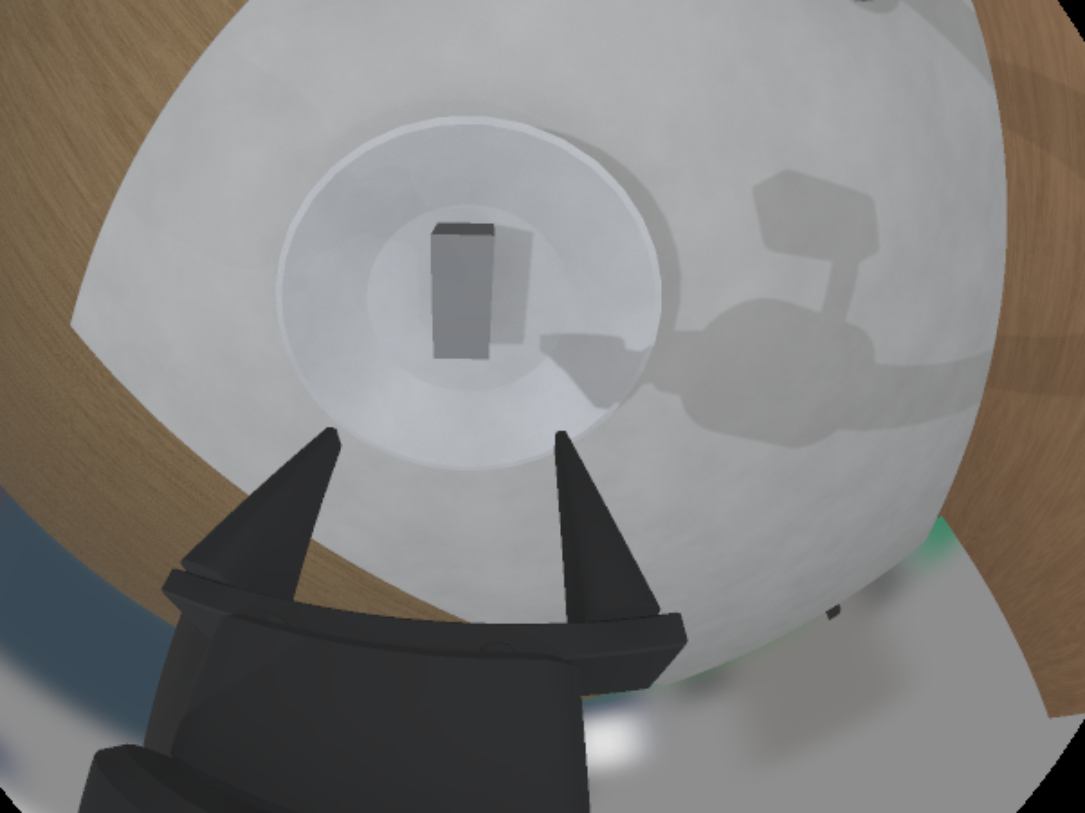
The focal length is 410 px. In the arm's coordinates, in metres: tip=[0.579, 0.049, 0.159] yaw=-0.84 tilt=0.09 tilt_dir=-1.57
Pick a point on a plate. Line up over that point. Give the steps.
Plate: at (543, 292)
Spot straight below the gripper: (456, 324)
Offset right in the picture ~ 0.037 m
Offset up in the picture ~ 0.004 m
Picture right, in the arm's axes = (cos(yaw), sin(yaw)) = (cos(-0.84), sin(-0.84)) = (0.667, -0.745)
Picture up, in the arm's axes = (-sin(yaw), cos(yaw)) = (0.745, 0.667)
Move = offset right * picture right + offset up * picture up = 0.037 * (0.667, -0.745) + 0.004 * (0.745, 0.667) = (0.028, -0.025) m
Goal = tip + move = (0.579, 0.049) + (0.028, -0.025) = (0.607, 0.024) m
Distance to move = sqrt(0.028**2 + (-0.025)**2) = 0.038 m
Lined up before moving (within 0.02 m)? 0.038 >= 0.02, so no
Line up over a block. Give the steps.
Block: at (462, 289)
Spot straight below the gripper: (456, 324)
Offset right in the picture ~ 0.003 m
Offset up in the picture ~ 0.016 m
Picture right, in the arm's axes = (cos(yaw), sin(yaw)) = (cos(-0.84), sin(-0.84)) = (0.667, -0.745)
Picture up, in the arm's axes = (-sin(yaw), cos(yaw)) = (0.745, 0.667)
Move = offset right * picture right + offset up * picture up = 0.003 * (0.667, -0.745) + 0.016 * (0.745, 0.667) = (0.014, 0.008) m
Goal = tip + move = (0.579, 0.049) + (0.014, 0.008) = (0.593, 0.057) m
Distance to move = sqrt(0.014**2 + 0.008**2) = 0.016 m
Lined up before moving (within 0.02 m)? 0.016 < 0.02, so yes
